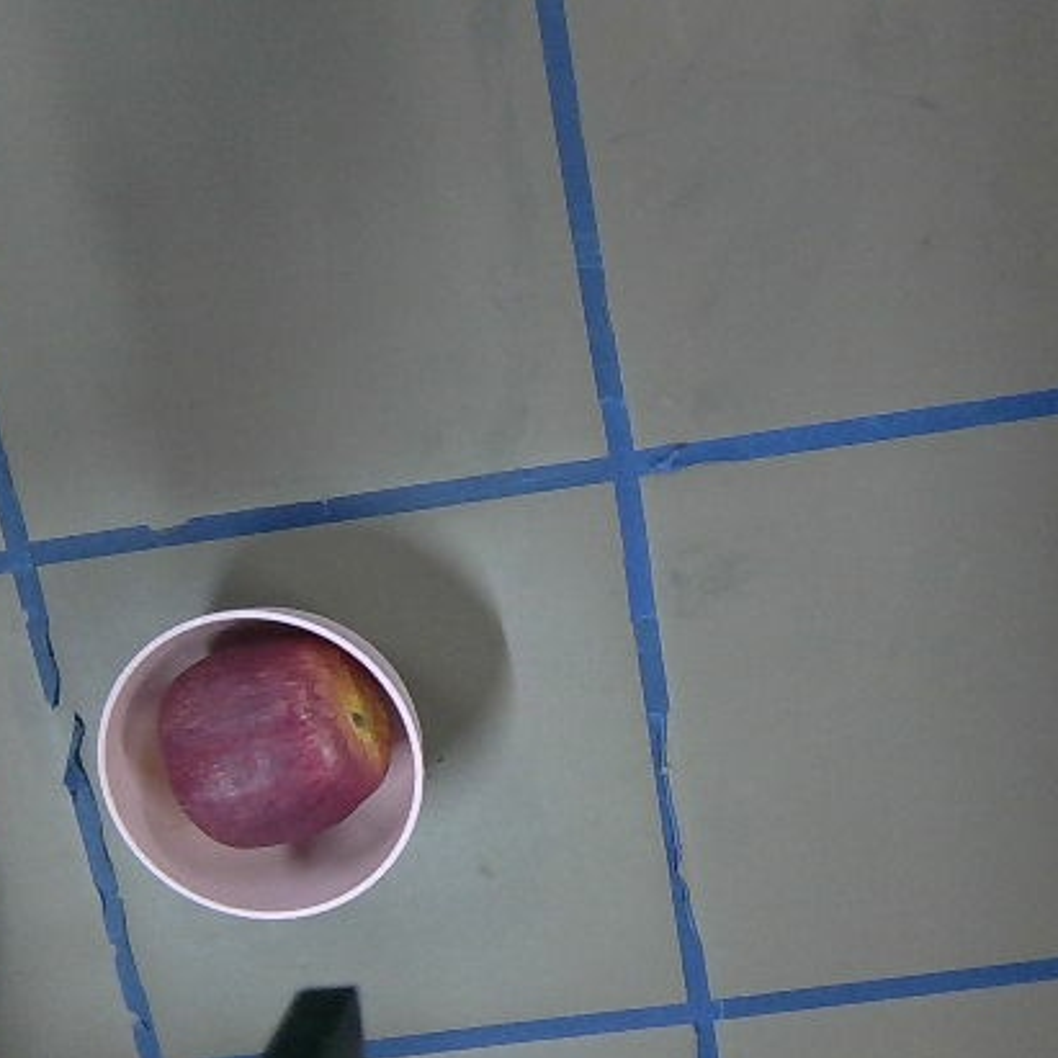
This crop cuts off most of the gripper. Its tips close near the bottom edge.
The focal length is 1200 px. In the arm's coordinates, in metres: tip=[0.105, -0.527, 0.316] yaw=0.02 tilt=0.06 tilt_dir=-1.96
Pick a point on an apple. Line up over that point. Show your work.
Apple: at (274, 727)
Where the gripper would land: (686, 596)
Gap right in the picture ≈ -0.149 m
Gap up in the picture ≈ -0.034 m
Picture right, in the arm's axes = (cos(yaw), sin(yaw)) = (cos(0.02), sin(0.02)) = (1.000, 0.020)
Picture up, in the arm's axes = (-sin(yaw), cos(yaw)) = (-0.020, 1.000)
Move = gap right · picture right + gap up · picture up = -0.149 · (1.000, 0.020) + (-0.034) · (-0.020, 1.000) = (-0.148, -0.037) m
New position = tip + move = (0.105, -0.527) + (-0.148, -0.037) = (-0.043, -0.564) m
Length of the move = √((-0.148)² + (-0.037)²) = 0.153 m
Lined up to begin with (within 0.02 m)? 0.153 ≥ 0.02, so no
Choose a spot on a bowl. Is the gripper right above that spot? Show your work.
Bowl: at (292, 881)
Where the gripper would land: (686, 596)
Gap right in the picture ≈ -0.157 m
Gap up in the picture ≈ -0.107 m
Picture right, in the arm's axes = (cos(yaw), sin(yaw)) = (cos(0.02), sin(0.02)) = (1.000, 0.020)
Picture up, in the arm's axes = (-sin(yaw), cos(yaw)) = (-0.020, 1.000)
Move = gap right · picture right + gap up · picture up = -0.157 · (1.000, 0.020) + (-0.107) · (-0.020, 1.000) = (-0.155, -0.110) m
New position = tip + move = (0.105, -0.527) + (-0.155, -0.110) = (-0.050, -0.637) m
Length of the move = √((-0.155)² + (-0.110)²) = 0.190 m
Lined up (within 0.02 m)? 0.190 ≥ 0.02, so no
